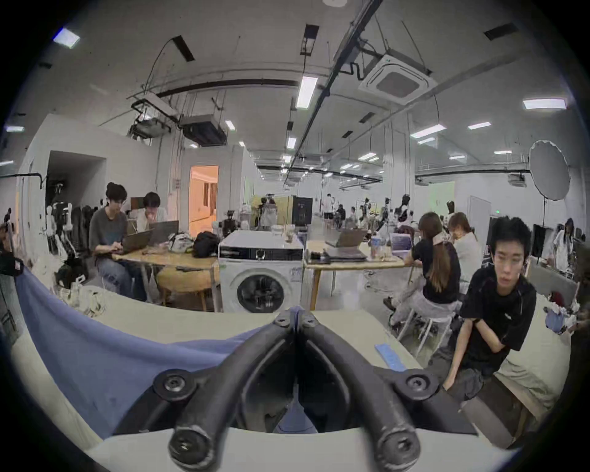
[request] Tell me how far into the scene the spot at pixel (415, 336) sits, measured from the camera.
A. 0.4 ft
B. 3.9 ft
C. 0.9 ft
D. 1.9 ft
[reply] B
[request] How far does the camera sit from the spot at pixel (371, 222)?
A. 17.4 ft
B. 9.2 ft
C. 4.8 ft
[reply] A
[request] Guess how far the spot at pixel (285, 154) is from the lens.
A. 11.9 ft
B. 24.8 ft
[reply] B
[request] The spot at pixel (185, 121) closer than 4.7 ft to the lens?
A. No
B. Yes
[reply] A
[request] Quick one: the spot at pixel (304, 169) or the spot at pixel (224, 307), which is farther out from the camera?
A. the spot at pixel (304, 169)
B. the spot at pixel (224, 307)
[reply] A
